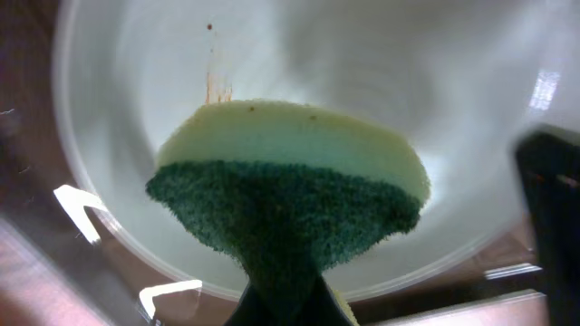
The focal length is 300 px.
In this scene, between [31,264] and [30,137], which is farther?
[31,264]

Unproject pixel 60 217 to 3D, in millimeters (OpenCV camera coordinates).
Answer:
(-105, 25, 132)

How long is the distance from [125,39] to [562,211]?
0.177m

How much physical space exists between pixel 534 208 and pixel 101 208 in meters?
0.193

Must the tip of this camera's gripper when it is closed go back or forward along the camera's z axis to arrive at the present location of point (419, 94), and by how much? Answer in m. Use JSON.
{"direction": "forward", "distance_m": 0.024}

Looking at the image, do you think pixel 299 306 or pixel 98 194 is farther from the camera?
pixel 98 194

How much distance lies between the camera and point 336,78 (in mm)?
111

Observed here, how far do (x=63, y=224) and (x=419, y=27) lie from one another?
0.564ft

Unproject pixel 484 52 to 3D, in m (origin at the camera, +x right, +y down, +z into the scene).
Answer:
(0.075, -0.043, 0.113)

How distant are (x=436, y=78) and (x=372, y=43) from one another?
32 millimetres

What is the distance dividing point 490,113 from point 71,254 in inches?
8.33

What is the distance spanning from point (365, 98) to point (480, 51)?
0.047 meters

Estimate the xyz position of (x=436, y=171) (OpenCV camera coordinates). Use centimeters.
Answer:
(7.2, 0.4, 14.5)

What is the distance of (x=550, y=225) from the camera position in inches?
4.81

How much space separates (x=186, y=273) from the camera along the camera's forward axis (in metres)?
0.166

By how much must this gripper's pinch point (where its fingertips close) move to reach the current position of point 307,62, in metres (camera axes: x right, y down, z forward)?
(0.007, -0.070, 0.010)

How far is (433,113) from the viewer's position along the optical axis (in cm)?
12.6

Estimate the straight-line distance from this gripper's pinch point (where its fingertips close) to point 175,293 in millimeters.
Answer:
116

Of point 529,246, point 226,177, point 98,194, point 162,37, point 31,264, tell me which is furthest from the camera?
point 529,246

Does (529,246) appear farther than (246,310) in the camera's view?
Yes

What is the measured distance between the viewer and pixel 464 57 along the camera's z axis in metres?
0.113

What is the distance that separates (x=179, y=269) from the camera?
164mm

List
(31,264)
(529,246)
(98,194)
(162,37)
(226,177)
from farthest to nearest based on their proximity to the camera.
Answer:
(529,246), (31,264), (98,194), (162,37), (226,177)

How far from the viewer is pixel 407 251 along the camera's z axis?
181 millimetres

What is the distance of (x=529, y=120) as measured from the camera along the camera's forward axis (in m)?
0.135

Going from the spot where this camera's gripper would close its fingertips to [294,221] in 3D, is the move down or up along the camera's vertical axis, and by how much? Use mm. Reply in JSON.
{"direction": "up", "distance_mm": 22}

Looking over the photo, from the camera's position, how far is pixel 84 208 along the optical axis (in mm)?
131
